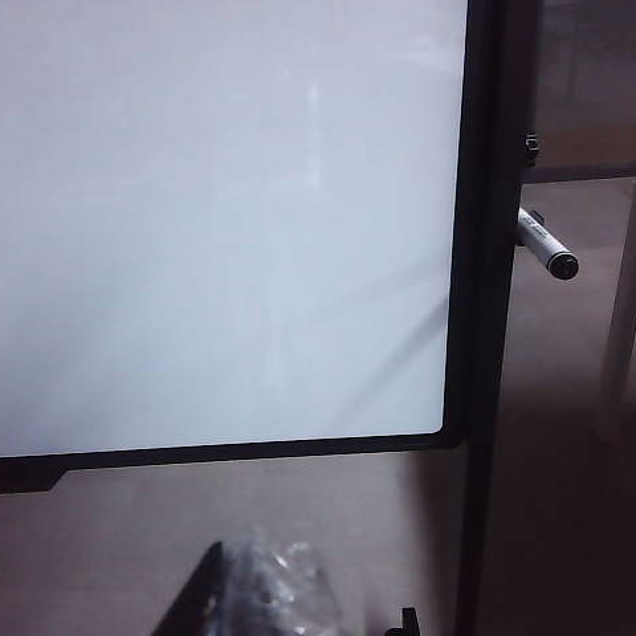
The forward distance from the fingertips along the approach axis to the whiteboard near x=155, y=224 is 31.8 centimeters.
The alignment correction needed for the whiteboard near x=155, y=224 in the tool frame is 8.8 centimeters to the left and 8.0 centimeters down.
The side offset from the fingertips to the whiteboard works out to 8.8 centimeters to the left.
